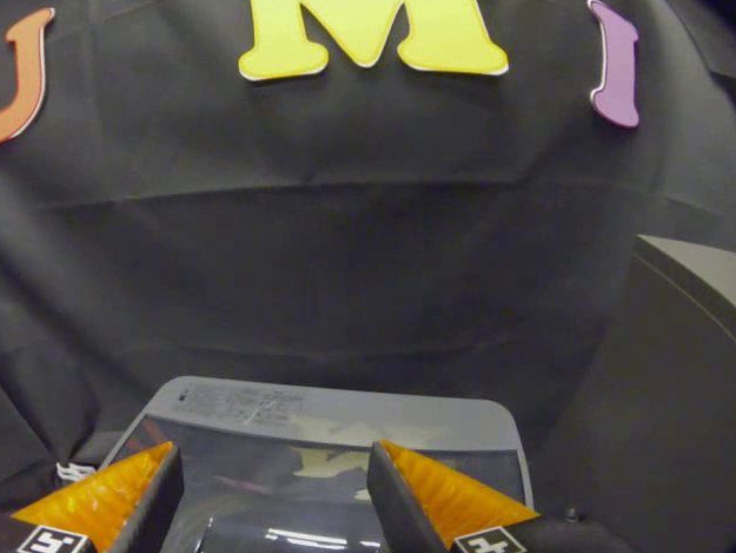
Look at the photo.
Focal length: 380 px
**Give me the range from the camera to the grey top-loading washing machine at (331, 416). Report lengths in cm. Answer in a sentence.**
It's roughly 30.4 cm from the lens.

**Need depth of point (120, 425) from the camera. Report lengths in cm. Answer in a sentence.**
That's 79.4 cm.

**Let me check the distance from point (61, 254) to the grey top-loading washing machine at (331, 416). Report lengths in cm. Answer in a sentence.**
I'd say 62.8 cm.

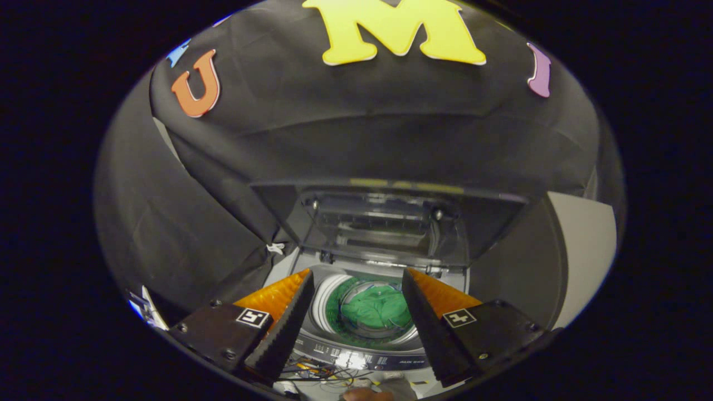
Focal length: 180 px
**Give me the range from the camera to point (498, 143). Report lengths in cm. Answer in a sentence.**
It's roughly 39.5 cm from the lens.

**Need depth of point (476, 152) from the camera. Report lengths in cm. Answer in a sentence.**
That's 44.5 cm.

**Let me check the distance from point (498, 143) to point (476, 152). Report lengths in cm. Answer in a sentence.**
I'd say 8.7 cm.

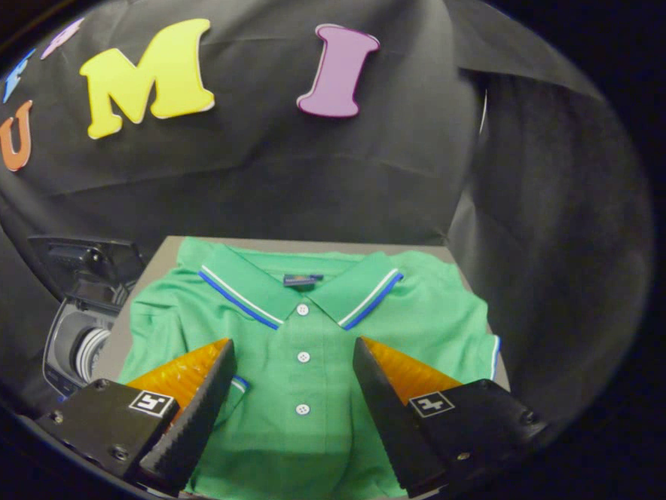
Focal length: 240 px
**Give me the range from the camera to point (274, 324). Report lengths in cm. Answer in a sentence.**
It's roughly 17.3 cm from the lens.

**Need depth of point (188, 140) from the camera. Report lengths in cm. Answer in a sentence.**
That's 43.2 cm.

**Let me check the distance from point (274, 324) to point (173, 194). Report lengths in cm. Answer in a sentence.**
I'd say 56.9 cm.

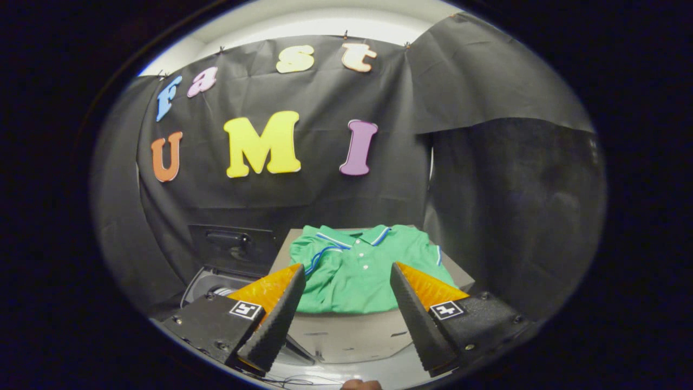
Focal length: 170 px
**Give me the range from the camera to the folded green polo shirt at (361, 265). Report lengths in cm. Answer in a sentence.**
It's roughly 28.3 cm from the lens.

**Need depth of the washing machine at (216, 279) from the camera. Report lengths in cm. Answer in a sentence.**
That's 43.8 cm.

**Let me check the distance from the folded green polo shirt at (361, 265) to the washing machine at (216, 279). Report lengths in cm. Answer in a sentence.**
I'd say 60.3 cm.

